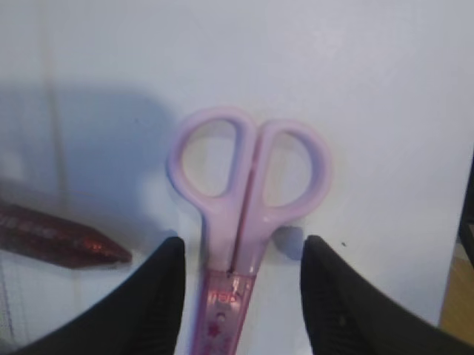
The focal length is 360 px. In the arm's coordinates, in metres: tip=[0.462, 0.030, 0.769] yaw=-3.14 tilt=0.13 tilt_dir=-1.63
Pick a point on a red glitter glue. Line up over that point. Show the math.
Red glitter glue: pixel (52, 237)
Going straight down, the gripper lands at: (243, 258)
Offset right in the image ≈ -0.059 m
Offset up in the image ≈ 0.011 m
Image right, in the arm's axes = (cos(yaw), sin(yaw)) = (cos(-3.14), sin(-3.14)) = (-1.000, -0.002)
Image up, in the arm's axes = (-sin(yaw), cos(yaw)) = (0.002, -1.000)
Move = offset right × image right + offset up × image up = -0.059 × (-1.000, -0.002) + 0.011 × (0.002, -1.000) = (0.059, -0.011) m
Target = tip + move = (0.462, 0.030) + (0.059, -0.011) = (0.521, 0.019) m
Distance to move = √(0.059² + (-0.011)²) = 0.060 m
Lined up before moving (within 0.02 m)? 0.060 ≥ 0.02, so no
